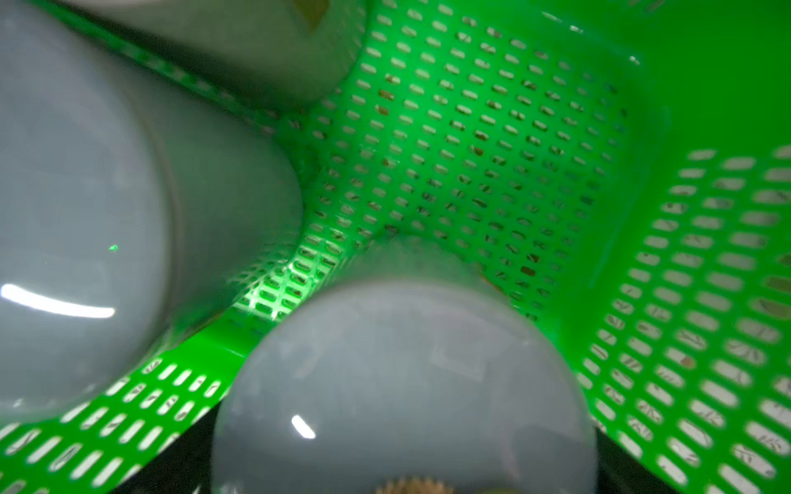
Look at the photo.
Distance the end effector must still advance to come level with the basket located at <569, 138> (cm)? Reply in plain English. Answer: The fingertips would come level with the basket located at <569, 138> after a forward move of 7.6 centimetres.
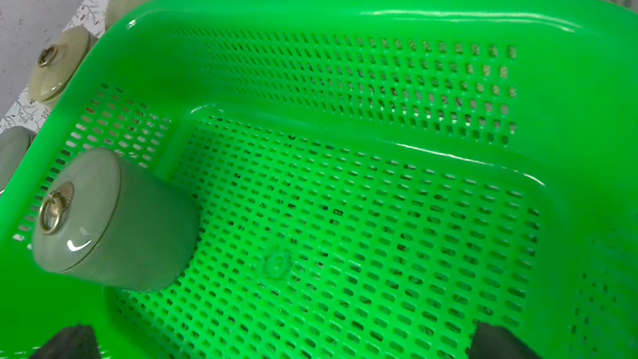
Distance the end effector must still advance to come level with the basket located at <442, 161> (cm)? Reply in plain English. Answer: The fingertips would come level with the basket located at <442, 161> after a forward move of 15.0 centimetres.
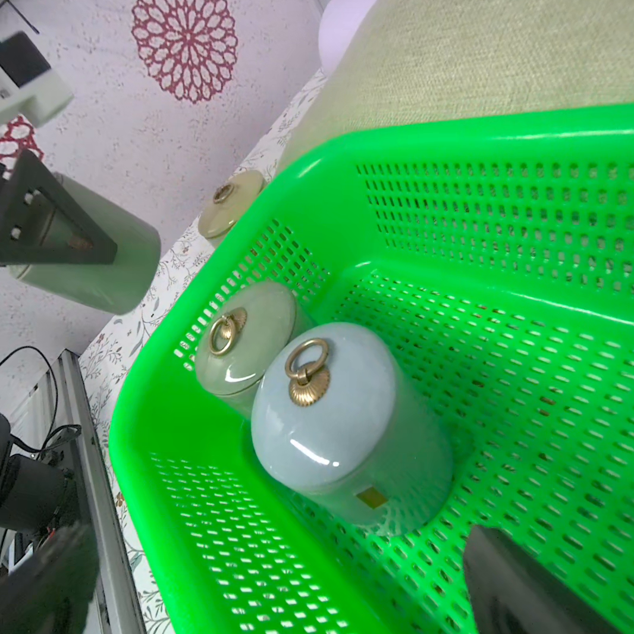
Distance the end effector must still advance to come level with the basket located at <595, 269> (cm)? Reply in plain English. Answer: The fingertips would come level with the basket located at <595, 269> after a forward move of 13.3 centimetres.
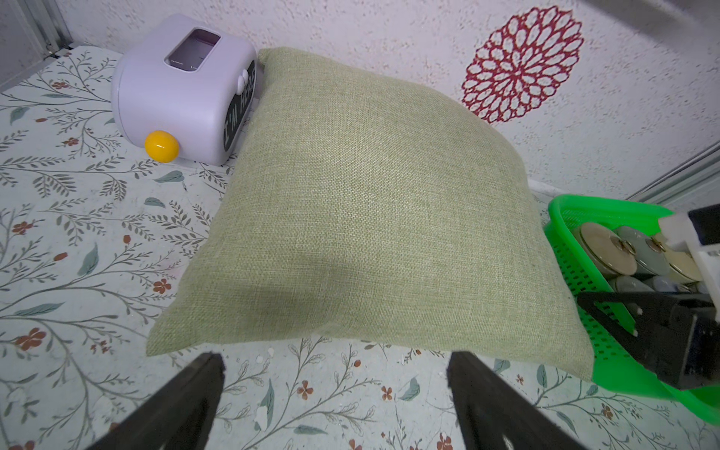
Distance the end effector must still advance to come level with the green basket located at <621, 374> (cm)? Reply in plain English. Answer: The fingertips would come level with the green basket located at <621, 374> after a forward move of 11.8 centimetres.
